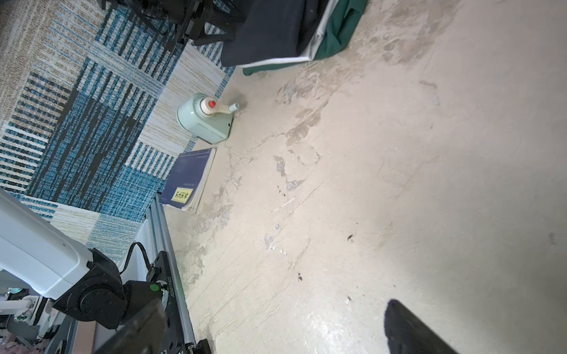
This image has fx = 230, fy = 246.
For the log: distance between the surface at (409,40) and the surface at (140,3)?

My estimate is 13.9 inches.

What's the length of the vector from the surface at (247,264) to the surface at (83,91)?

Around 19.9 inches, point to point.

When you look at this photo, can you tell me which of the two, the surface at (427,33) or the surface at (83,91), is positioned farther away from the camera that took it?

The surface at (83,91) is the more distant one.

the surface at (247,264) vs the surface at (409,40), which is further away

The surface at (247,264) sits farther back.

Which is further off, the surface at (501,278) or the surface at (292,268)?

Farther: the surface at (292,268)

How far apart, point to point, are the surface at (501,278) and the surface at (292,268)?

approx 6.3 inches

